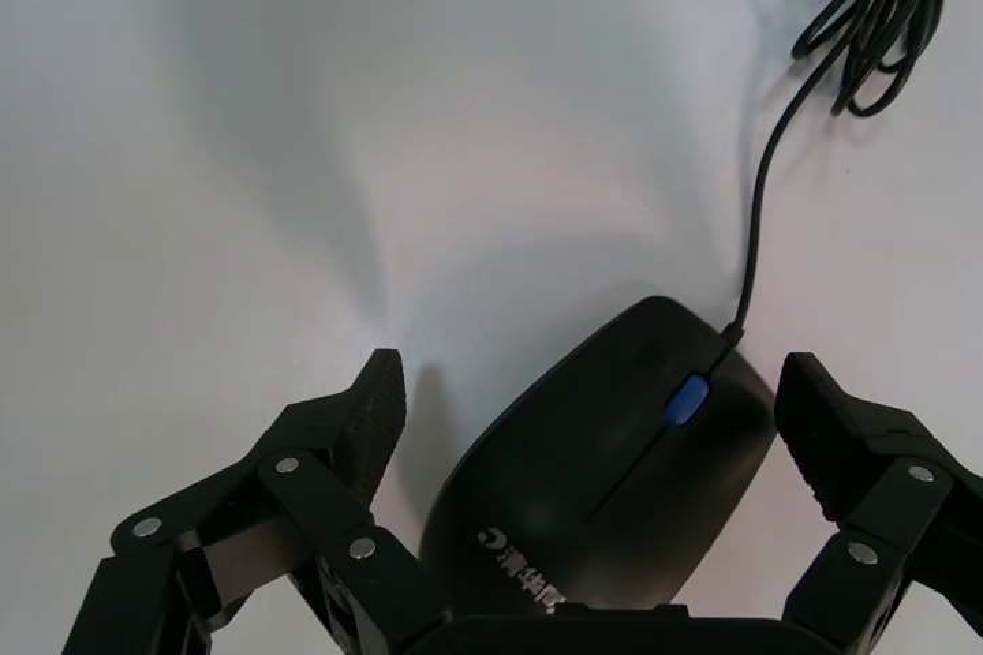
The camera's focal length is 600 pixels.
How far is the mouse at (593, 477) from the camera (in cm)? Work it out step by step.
True size ≈ 5.9 cm
Edge pixels: (504, 410), (702, 559)
Size in the image = sqrt((702 - 504)^2 + (559 - 410)^2) = 248 px
Distance from the camera = focal length * true size / size in the image = 600 * 5.9 / 248 = 14.3 cm
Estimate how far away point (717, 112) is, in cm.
18.4
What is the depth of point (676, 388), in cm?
14.4
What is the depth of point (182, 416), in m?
0.16
